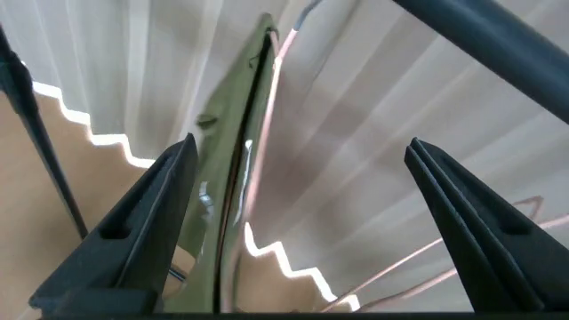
Is the surface at (498, 148) nearer than 36 cm to the camera or not? Answer in JSON.
Answer:
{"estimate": false}
Give me the depth of the surface at (319, 300). (in cm) Answer in JSON.
Answer:
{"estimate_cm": 118.0}
Could you estimate how far the surface at (318, 299) is from the camera? (in cm) Answer in JSON.
Answer:
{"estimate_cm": 117.9}
How far away does the surface at (407, 207) sit from the point where this was shot? (in cm) Answer in JSON.
Answer:
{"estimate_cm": 77.8}
Which has the larger depth value, the surface at (86, 129) or the surface at (532, 18)? Answer in JSON.
Answer:
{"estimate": "surface at (86, 129)"}
What's the camera depth reading for the surface at (100, 36)? (in cm) Answer in JSON.
Answer:
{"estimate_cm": 68.6}
